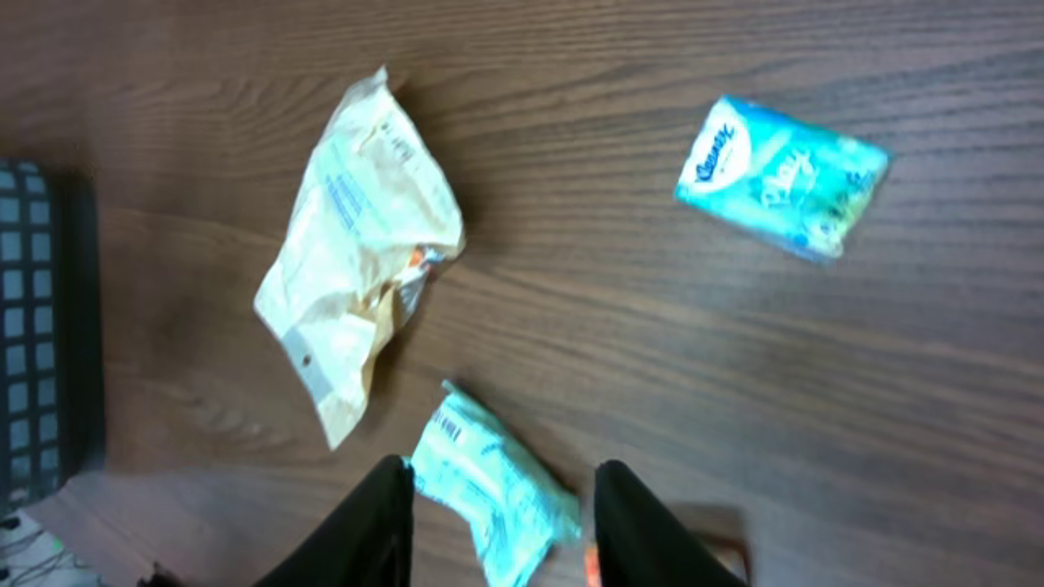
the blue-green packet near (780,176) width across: 48 mm
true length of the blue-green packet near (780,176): 73 mm
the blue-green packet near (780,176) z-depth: 223 mm
